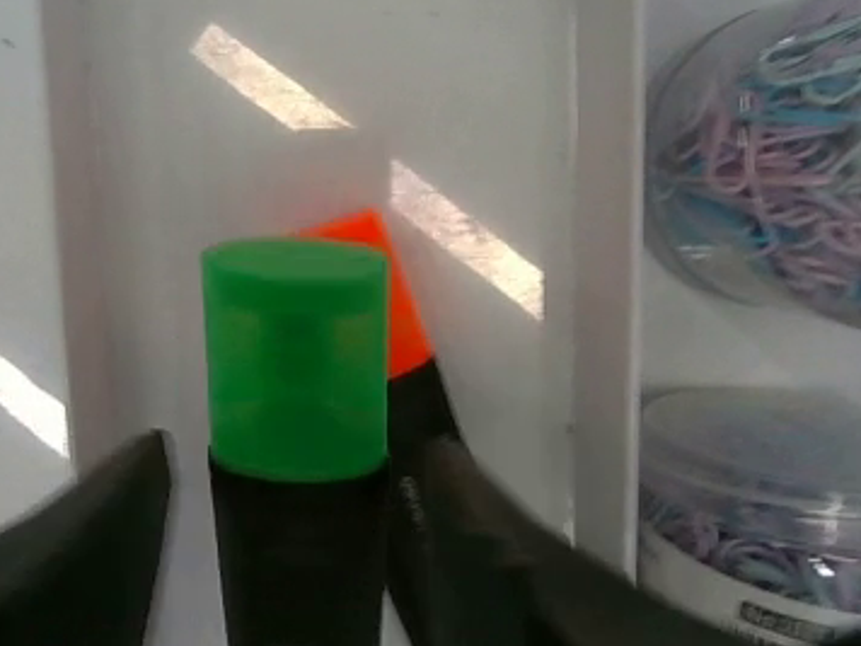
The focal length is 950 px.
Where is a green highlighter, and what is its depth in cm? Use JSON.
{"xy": [293, 303], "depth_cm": 13.3}
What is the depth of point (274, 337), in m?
0.135
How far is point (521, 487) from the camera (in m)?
0.208
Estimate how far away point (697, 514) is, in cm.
16.9
